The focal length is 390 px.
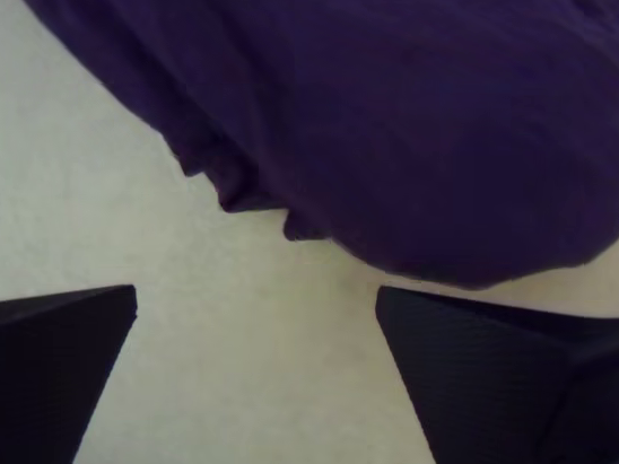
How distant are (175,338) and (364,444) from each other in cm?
11.3

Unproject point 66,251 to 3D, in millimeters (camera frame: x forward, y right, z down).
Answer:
(184, -133, 13)

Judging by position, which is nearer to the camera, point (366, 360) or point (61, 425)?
point (61, 425)

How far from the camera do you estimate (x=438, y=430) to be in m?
0.080

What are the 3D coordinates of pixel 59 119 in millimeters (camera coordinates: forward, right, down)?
(174, -136, -61)

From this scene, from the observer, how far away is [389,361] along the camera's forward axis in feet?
0.571

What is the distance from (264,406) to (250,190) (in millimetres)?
110

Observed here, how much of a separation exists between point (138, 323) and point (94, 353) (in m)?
0.116

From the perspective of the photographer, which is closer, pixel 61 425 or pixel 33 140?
pixel 61 425

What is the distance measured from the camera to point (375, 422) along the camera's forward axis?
0.588 feet

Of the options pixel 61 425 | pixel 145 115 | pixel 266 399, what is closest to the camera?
pixel 61 425

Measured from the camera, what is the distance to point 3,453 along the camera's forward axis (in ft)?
0.142

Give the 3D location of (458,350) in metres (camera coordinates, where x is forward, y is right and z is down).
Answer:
(0.074, 0.031, 0.025)

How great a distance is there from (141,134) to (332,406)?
0.164 metres

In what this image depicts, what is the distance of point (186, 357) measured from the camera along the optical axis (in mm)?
184

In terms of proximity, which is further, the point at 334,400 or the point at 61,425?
the point at 334,400

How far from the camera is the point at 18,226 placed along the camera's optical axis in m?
0.186

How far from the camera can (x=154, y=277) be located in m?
0.180

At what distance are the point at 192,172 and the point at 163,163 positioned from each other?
17 mm

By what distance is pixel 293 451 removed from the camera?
0.611ft

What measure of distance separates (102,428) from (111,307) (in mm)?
177

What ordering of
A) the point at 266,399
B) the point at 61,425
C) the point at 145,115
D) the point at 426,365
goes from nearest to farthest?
the point at 61,425 → the point at 426,365 → the point at 145,115 → the point at 266,399

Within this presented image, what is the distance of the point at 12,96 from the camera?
0.576ft
